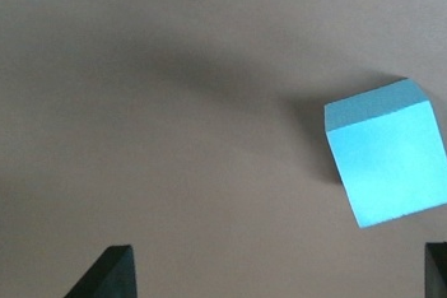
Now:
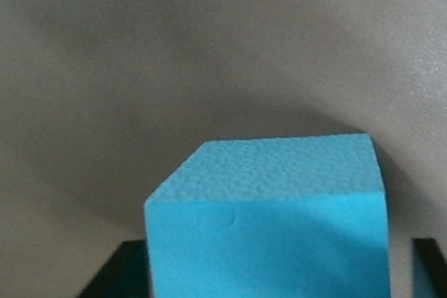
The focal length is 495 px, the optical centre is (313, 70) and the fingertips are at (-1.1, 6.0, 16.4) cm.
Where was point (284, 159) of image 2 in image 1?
[374, 100]
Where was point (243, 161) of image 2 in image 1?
[354, 106]
